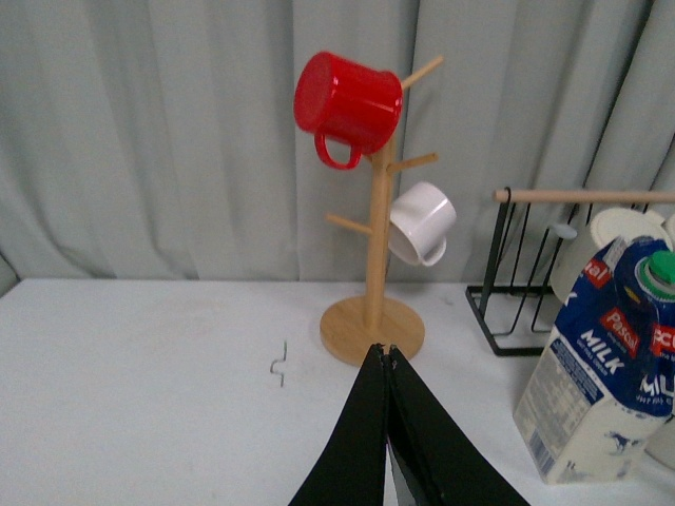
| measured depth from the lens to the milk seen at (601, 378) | 31.1 centimeters |
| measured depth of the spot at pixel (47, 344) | 50.3 centimeters |
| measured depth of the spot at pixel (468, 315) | 55.9 centimeters |
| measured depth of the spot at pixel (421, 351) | 49.9 centimeters |
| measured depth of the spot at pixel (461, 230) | 55.7 centimeters |
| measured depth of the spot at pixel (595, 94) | 45.2 centimeters |
